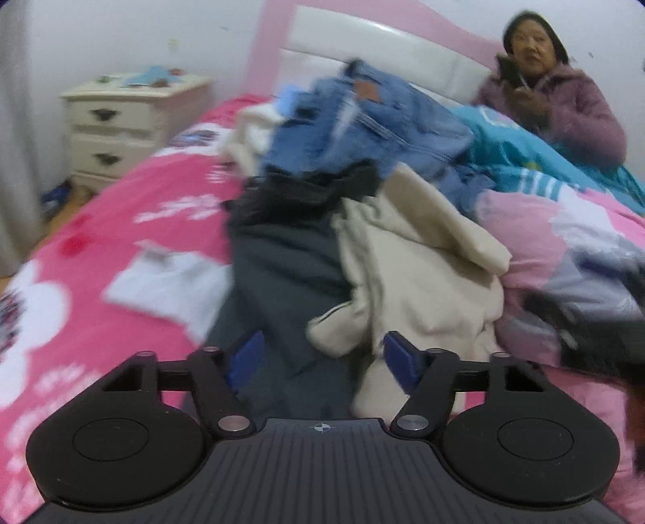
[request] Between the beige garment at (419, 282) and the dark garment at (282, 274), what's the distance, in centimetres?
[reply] about 14.1 centimetres
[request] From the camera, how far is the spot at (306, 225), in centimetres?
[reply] about 33.5 centimetres
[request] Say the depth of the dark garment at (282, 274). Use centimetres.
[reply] about 31.4 centimetres
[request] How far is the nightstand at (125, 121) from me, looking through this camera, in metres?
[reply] about 0.767 metres
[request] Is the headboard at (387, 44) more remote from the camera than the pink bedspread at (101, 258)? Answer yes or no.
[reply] yes
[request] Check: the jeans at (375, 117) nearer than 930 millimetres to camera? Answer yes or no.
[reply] yes
